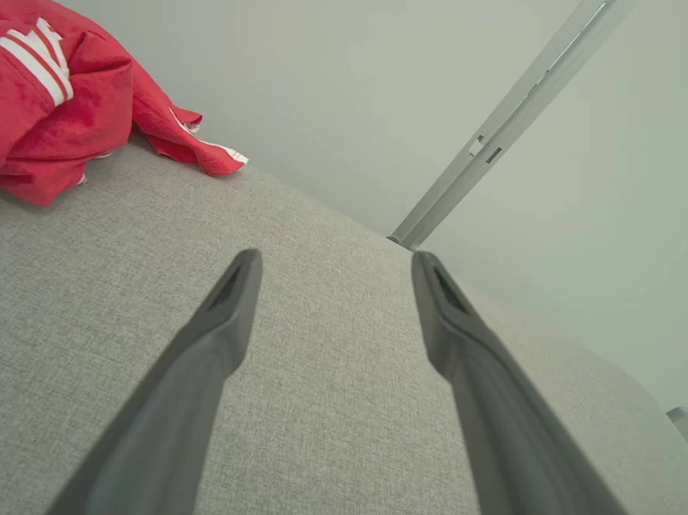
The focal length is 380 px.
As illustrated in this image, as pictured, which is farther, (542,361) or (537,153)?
(537,153)

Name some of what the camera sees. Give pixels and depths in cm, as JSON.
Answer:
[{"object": "garment", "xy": [22, 94], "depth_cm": 18.3}]

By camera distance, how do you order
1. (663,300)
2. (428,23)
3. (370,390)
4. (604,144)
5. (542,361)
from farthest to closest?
(663,300) → (604,144) → (428,23) → (542,361) → (370,390)

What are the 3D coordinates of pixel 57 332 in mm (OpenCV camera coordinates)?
(-148, 39, 182)

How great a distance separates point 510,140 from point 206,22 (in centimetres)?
58.0

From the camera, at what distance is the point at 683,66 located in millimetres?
618

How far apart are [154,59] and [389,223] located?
54.5 cm

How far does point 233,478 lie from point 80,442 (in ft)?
0.240

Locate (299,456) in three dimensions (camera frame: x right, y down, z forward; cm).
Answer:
(-2.5, 11.2, 21.1)

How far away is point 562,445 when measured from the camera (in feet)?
0.197

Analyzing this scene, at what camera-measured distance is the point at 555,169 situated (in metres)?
0.731

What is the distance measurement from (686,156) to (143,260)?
0.926 metres

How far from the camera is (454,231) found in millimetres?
819

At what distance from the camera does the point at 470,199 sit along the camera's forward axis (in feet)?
2.543

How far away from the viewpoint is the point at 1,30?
0.191 metres

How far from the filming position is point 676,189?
0.744 meters

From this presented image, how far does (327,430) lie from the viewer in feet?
0.757
